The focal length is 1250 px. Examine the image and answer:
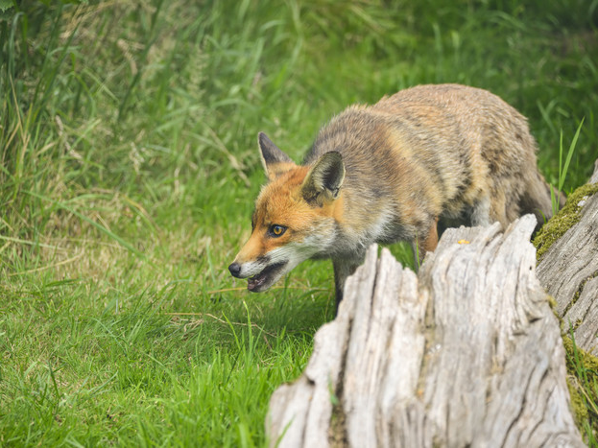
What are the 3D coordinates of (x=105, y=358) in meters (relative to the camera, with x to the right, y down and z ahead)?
(-1.29, 0.90, 8.33)

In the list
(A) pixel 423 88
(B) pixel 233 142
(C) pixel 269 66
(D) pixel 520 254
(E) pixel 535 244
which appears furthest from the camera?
(C) pixel 269 66

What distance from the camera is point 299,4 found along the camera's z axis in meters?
18.0

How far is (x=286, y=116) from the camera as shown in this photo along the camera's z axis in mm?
15593

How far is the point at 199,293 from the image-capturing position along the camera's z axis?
1029 centimetres

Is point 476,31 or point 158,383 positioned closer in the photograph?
point 158,383

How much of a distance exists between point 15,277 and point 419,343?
4.86 meters

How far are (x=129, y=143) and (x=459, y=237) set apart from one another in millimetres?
5670

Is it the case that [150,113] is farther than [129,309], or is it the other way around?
[150,113]

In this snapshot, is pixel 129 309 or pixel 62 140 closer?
pixel 129 309

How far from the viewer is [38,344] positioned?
28.0ft

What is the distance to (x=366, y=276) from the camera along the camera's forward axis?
6.42 meters

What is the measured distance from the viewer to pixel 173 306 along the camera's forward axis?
9749mm

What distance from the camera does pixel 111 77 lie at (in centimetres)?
1311

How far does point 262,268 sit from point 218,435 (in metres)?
2.57

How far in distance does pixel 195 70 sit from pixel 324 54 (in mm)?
4869

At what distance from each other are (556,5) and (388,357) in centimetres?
1192

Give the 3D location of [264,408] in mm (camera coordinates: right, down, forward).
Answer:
(-177, 942, 6385)

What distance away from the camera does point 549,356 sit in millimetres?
5949

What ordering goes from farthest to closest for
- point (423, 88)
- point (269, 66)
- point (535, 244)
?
point (269, 66) → point (423, 88) → point (535, 244)

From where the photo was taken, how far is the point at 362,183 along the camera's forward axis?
31.0 feet

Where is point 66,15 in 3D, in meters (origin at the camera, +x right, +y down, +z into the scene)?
(-2.26, -2.03, 12.13)

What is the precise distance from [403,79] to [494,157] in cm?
546
